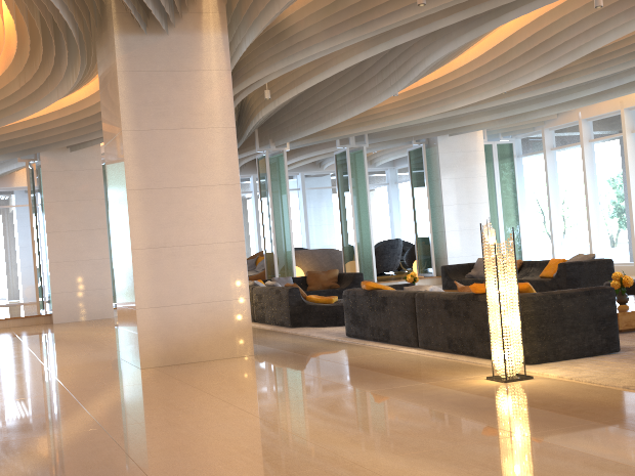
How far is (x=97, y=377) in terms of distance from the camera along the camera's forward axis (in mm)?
8982

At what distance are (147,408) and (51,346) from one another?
22.0ft

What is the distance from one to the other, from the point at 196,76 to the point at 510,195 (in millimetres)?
14631

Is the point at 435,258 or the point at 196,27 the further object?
the point at 435,258

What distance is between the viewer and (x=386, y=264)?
24919 mm

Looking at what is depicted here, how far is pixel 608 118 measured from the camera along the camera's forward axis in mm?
20182

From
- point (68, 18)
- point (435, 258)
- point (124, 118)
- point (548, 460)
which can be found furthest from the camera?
point (435, 258)

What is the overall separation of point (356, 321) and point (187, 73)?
3.41 m

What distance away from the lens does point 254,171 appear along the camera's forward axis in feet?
90.4

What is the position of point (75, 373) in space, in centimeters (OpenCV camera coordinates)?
(-256, 143, 948)

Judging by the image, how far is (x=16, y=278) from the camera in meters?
25.3

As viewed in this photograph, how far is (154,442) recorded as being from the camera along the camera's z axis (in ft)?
18.1

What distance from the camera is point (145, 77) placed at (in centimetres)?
953

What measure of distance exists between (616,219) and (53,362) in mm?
13678

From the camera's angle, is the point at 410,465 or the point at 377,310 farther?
the point at 377,310

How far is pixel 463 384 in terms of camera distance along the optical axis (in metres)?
6.89

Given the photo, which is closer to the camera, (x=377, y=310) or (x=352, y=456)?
(x=352, y=456)

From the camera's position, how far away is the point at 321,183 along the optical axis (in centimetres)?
2892

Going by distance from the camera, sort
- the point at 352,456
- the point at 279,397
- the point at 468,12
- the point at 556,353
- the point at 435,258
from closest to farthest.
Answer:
the point at 352,456 < the point at 279,397 < the point at 556,353 < the point at 468,12 < the point at 435,258

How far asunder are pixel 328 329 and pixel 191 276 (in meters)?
3.08

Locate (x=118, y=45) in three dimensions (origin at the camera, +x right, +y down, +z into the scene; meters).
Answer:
(-2.09, -2.02, 9.44)

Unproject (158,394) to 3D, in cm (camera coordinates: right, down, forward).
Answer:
(-133, 131, 751)

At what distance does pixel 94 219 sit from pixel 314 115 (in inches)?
199
